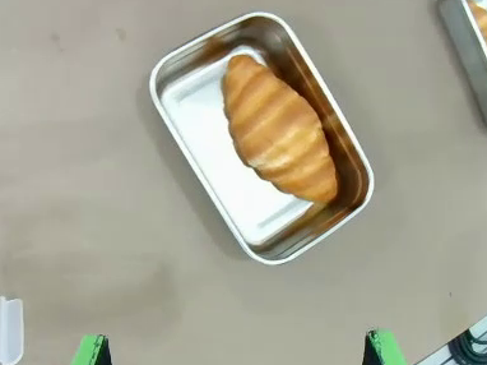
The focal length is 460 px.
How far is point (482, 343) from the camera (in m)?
0.62
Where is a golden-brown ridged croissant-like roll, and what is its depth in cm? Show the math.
Pixel: (276, 128)
Opposite edges: (223, 87), (337, 184)
Apparent span = √((337 - 223)² + (184 - 87)²) = 150 px
Real span ≈ 12.7 cm
Depth = focal length × real span / apparent span = 460 × 12.7 / 150 = 38.9 cm
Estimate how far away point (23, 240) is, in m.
0.37
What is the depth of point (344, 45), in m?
0.42
